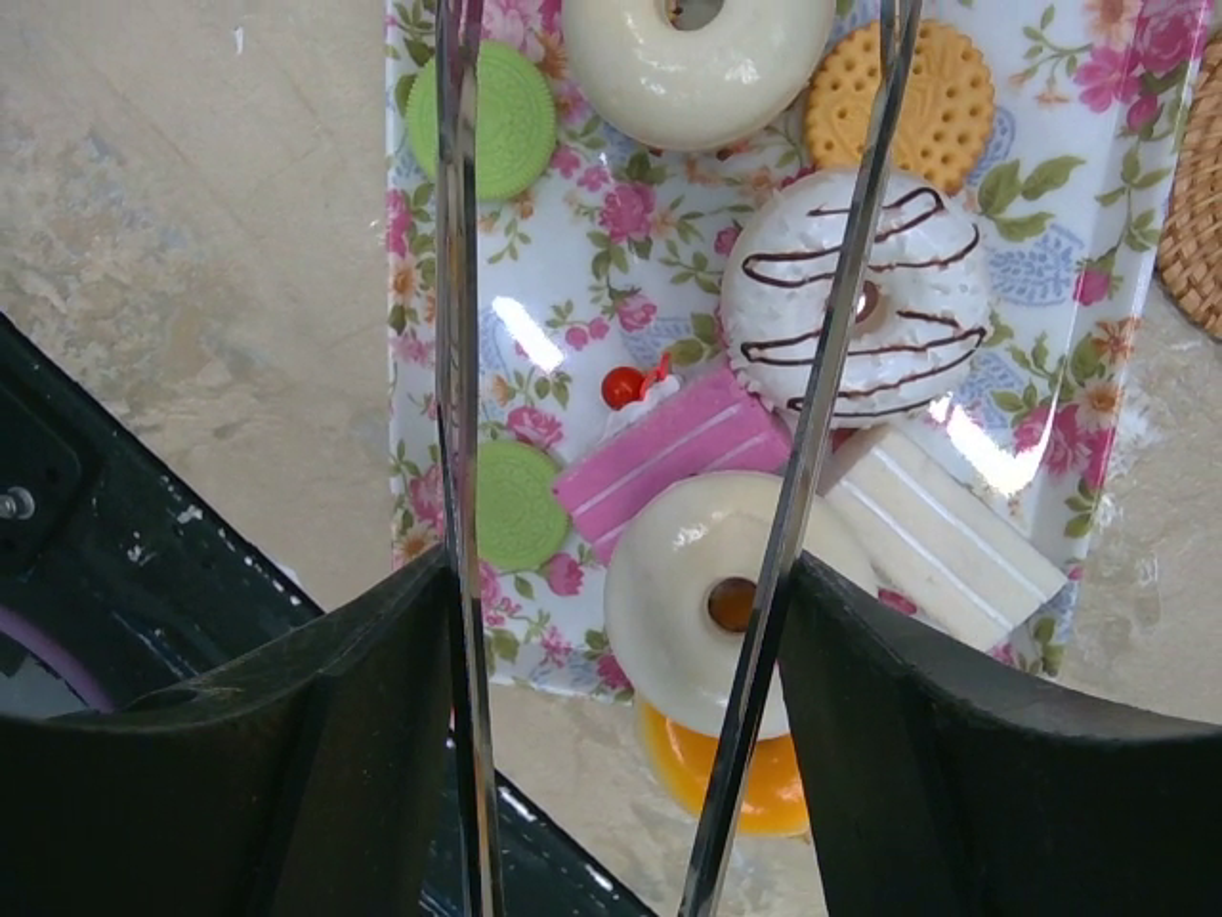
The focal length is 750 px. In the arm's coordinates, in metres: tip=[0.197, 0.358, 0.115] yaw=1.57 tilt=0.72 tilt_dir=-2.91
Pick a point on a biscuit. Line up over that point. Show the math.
Biscuit: pixel (944, 132)
Going straight down, the gripper lands at: (654, 512)
Error right in the picture ≈ 0.070 m
Error up in the picture ≈ 0.097 m
Picture right, in the arm's axes = (cos(yaw), sin(yaw)) = (cos(1.57), sin(1.57)) = (0.001, 1.000)
Picture up, in the arm's axes = (-sin(yaw), cos(yaw)) = (-1.000, 0.001)
Move = error right * picture right + error up * picture up = 0.070 * (0.001, 1.000) + 0.097 * (-1.000, 0.001) = (-0.097, 0.070) m
Target = tip + move = (0.197, 0.358) + (-0.097, 0.070) = (0.100, 0.428) m
Distance to move = sqrt((-0.097)^2 + 0.070^2) = 0.120 m
Lined up before the move (within 0.02 m)? 0.120 >= 0.02, so no
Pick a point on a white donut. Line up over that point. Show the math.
White donut: pixel (680, 90)
Going straight down, the gripper lands at: (654, 512)
Error right in the picture ≈ 0.004 m
Error up in the picture ≈ 0.105 m
Picture right, in the arm's axes = (cos(yaw), sin(yaw)) = (cos(1.57), sin(1.57)) = (0.001, 1.000)
Picture up, in the arm's axes = (-sin(yaw), cos(yaw)) = (-1.000, 0.001)
Move = error right * picture right + error up * picture up = 0.004 * (0.001, 1.000) + 0.105 * (-1.000, 0.001) = (-0.105, 0.004) m
Target = tip + move = (0.197, 0.358) + (-0.105, 0.004) = (0.092, 0.362) m
Distance to move = sqrt((-0.105)^2 + 0.004^2) = 0.105 m
Lined up before the move (within 0.02 m)? 0.105 >= 0.02, so no
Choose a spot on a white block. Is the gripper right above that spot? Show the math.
White block: pixel (944, 549)
Going straight down, the gripper lands at: (654, 512)
Error right in the picture ≈ 0.075 m
Error up in the picture ≈ -0.013 m
Picture right, in the arm's axes = (cos(yaw), sin(yaw)) = (cos(1.57), sin(1.57)) = (0.001, 1.000)
Picture up, in the arm's axes = (-sin(yaw), cos(yaw)) = (-1.000, 0.001)
Move = error right * picture right + error up * picture up = 0.075 * (0.001, 1.000) + (-0.013) * (-1.000, 0.001) = (0.013, 0.075) m
Target = tip + move = (0.197, 0.358) + (0.013, 0.075) = (0.210, 0.433) m
Distance to move = sqrt(0.013^2 + 0.075^2) = 0.076 m
Lined up (within 0.02 m)? 0.076 >= 0.02, so no
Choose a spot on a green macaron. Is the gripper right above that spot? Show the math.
Green macaron: pixel (516, 106)
Going straight down, the gripper lands at: (654, 512)
Error right in the picture ≈ -0.047 m
Error up in the picture ≈ 0.110 m
Picture right, in the arm's axes = (cos(yaw), sin(yaw)) = (cos(1.57), sin(1.57)) = (0.001, 1.000)
Picture up, in the arm's axes = (-sin(yaw), cos(yaw)) = (-1.000, 0.001)
Move = error right * picture right + error up * picture up = -0.047 * (0.001, 1.000) + 0.110 * (-1.000, 0.001) = (-0.110, -0.047) m
Target = tip + move = (0.197, 0.358) + (-0.110, -0.047) = (0.087, 0.311) m
Distance to move = sqrt((-0.110)^2 + (-0.047)^2) = 0.120 m
Lined up (within 0.02 m)? 0.120 >= 0.02, so no
